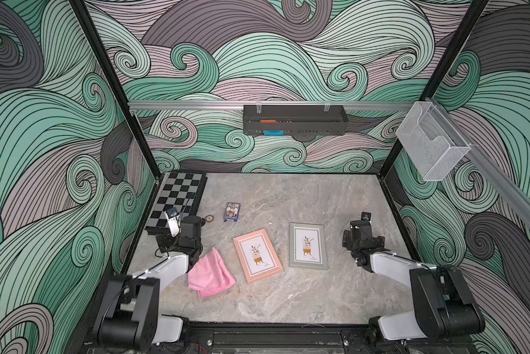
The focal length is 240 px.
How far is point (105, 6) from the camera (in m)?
0.737
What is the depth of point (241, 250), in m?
0.946
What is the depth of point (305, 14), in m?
0.753
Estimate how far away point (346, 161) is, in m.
1.226
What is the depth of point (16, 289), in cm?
54.7
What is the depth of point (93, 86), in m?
0.805
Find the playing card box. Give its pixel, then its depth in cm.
(231, 214), 105.1 cm
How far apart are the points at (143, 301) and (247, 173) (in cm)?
90.1
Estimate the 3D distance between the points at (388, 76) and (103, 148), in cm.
108.7
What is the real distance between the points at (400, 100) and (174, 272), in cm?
104.6
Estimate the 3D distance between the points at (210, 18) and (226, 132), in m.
0.442
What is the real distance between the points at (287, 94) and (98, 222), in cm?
84.9
